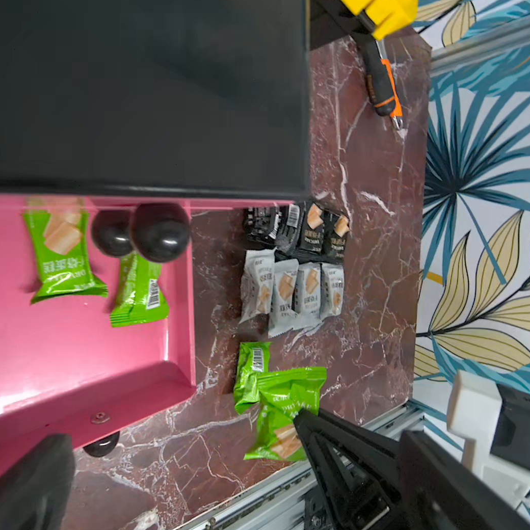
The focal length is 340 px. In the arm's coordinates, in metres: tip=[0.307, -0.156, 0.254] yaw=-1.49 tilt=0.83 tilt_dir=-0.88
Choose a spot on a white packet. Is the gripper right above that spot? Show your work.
White packet: at (260, 259)
Spot straight below the gripper: (35, 316)
Offset right in the image ≈ 0.224 m
Offset up in the image ≈ 0.033 m
Image right, in the arm's axes = (cos(yaw), sin(yaw)) = (cos(-1.49), sin(-1.49)) = (0.081, -0.997)
Image up, in the arm's axes = (-sin(yaw), cos(yaw)) = (0.997, 0.081)
Move = offset right × image right + offset up × image up = 0.224 × (0.081, -0.997) + 0.033 × (0.997, 0.081) = (0.051, -0.221) m
Goal = tip + move = (0.307, -0.156) + (0.051, -0.221) = (0.358, -0.377) m
Distance to move = √(0.051² + (-0.221)²) = 0.227 m
Lined up (within 0.02 m)? 0.227 ≥ 0.02, so no
